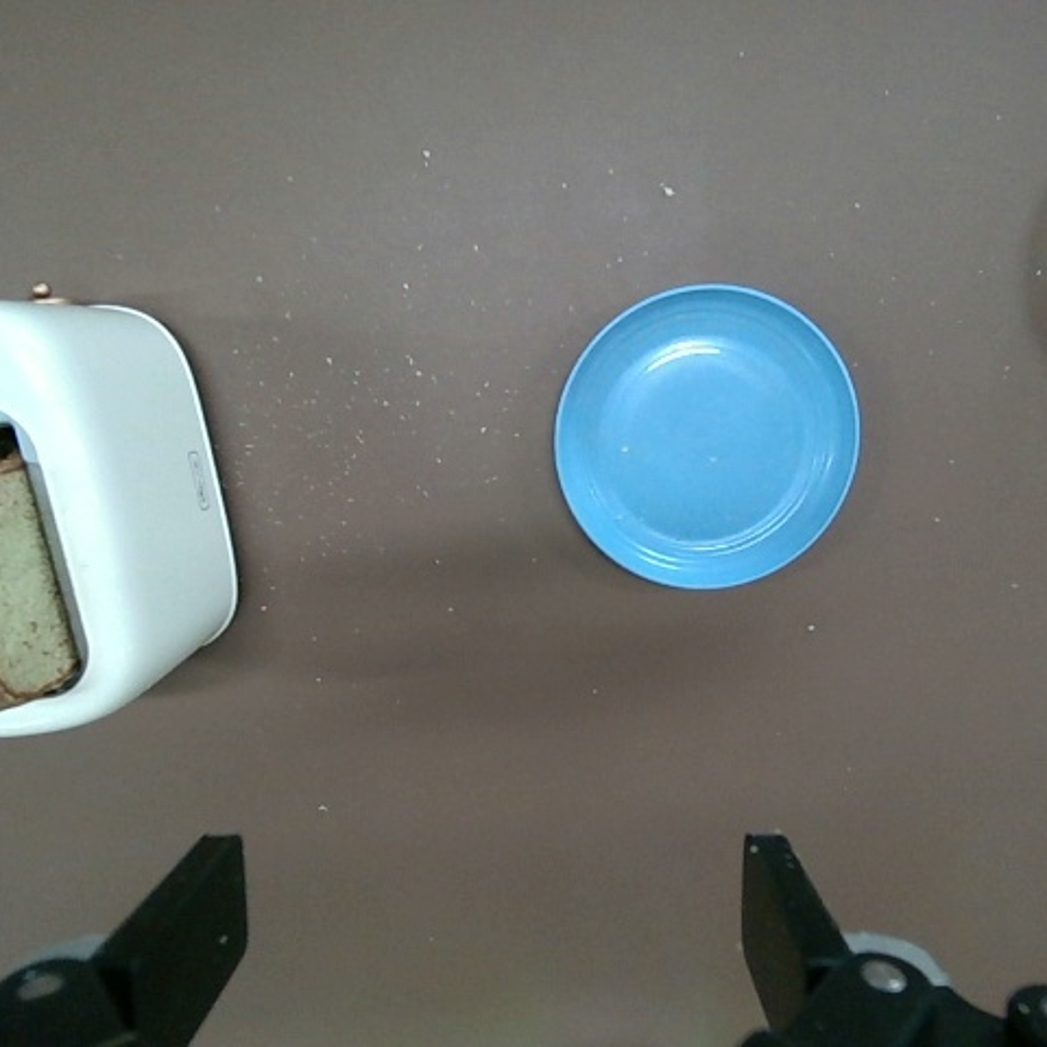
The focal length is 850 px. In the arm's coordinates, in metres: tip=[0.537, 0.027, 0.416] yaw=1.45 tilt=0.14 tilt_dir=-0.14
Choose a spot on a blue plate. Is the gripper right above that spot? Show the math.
Blue plate: at (705, 437)
Going straight down, the gripper lands at: (535, 480)
Gap right in the image ≈ 0.115 m
Gap up in the image ≈ 0.027 m
Image right, in the arm's axes = (cos(yaw), sin(yaw)) = (cos(1.45), sin(1.45)) = (0.121, 0.993)
Image up, in the arm's axes = (-sin(yaw), cos(yaw)) = (-0.993, 0.121)
Move = gap right * image right + gap up * image up = 0.115 * (0.121, 0.993) + 0.027 * (-0.993, 0.121) = (-0.013, 0.117) m
Goal = tip + move = (0.537, 0.027) + (-0.013, 0.117) = (0.524, 0.144) m
Distance to move = sqrt((-0.013)^2 + 0.117^2) = 0.118 m
Lined up (within 0.02 m)? 0.118 >= 0.02, so no
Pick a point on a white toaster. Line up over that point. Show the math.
White toaster: at (131, 483)
Going straight down, the gripper lands at: (535, 480)
Gap right in the image ≈ -0.212 m
Gap up in the image ≈ 0.026 m
Image right, in the arm's axes = (cos(yaw), sin(yaw)) = (cos(1.45), sin(1.45)) = (0.121, 0.993)
Image up, in the arm's axes = (-sin(yaw), cos(yaw)) = (-0.993, 0.121)
Move = gap right * image right + gap up * image up = -0.212 * (0.121, 0.993) + 0.026 * (-0.993, 0.121) = (-0.051, -0.207) m
Goal = tip + move = (0.537, 0.027) + (-0.051, -0.207) = (0.486, -0.180) m
Distance to move = sqrt((-0.051)^2 + (-0.207)^2) = 0.213 m
Lined up before the move (within 0.02 m)? 0.213 >= 0.02, so no
